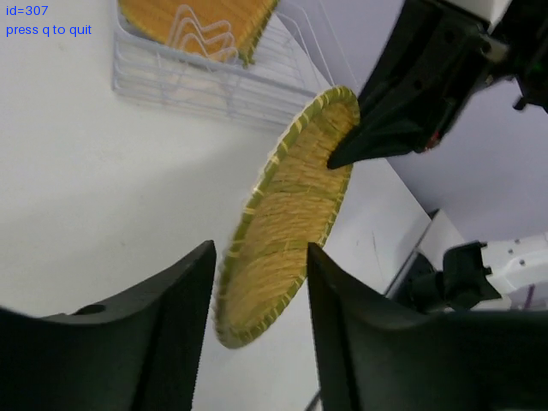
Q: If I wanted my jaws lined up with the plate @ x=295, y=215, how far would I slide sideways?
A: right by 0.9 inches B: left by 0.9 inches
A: A
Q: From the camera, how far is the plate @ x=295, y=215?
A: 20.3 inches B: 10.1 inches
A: B
